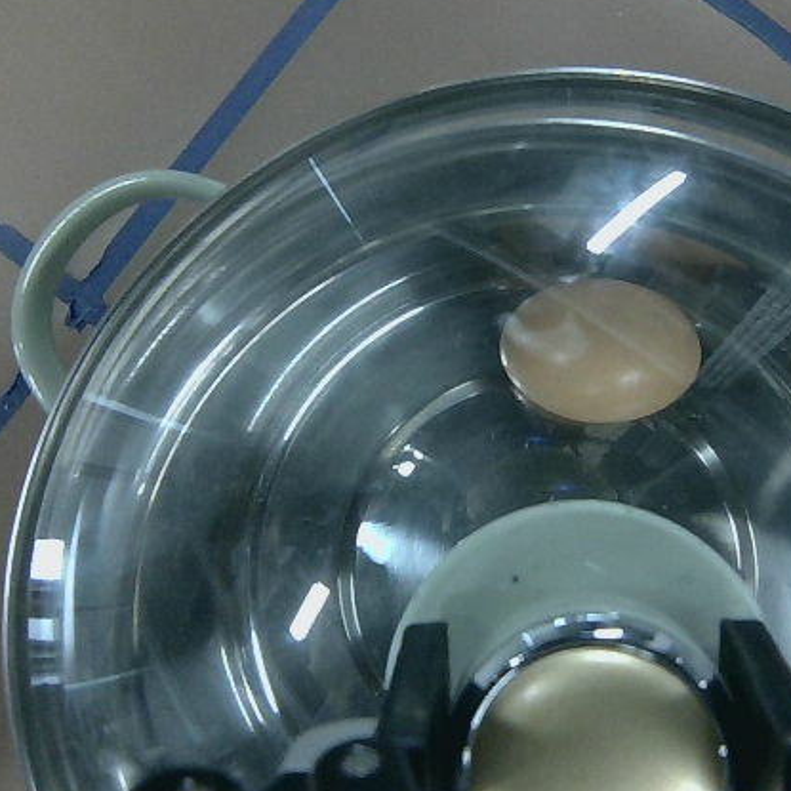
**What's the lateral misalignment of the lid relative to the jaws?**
7 centimetres left.

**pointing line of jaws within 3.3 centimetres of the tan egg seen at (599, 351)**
No.

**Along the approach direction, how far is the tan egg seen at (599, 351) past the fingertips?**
11 centimetres.

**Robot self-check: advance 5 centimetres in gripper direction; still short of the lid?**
Yes.

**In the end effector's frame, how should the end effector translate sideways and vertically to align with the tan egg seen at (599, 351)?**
1 centimetre right / 5 centimetres up.

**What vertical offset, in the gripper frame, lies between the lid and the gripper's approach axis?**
3 centimetres up.

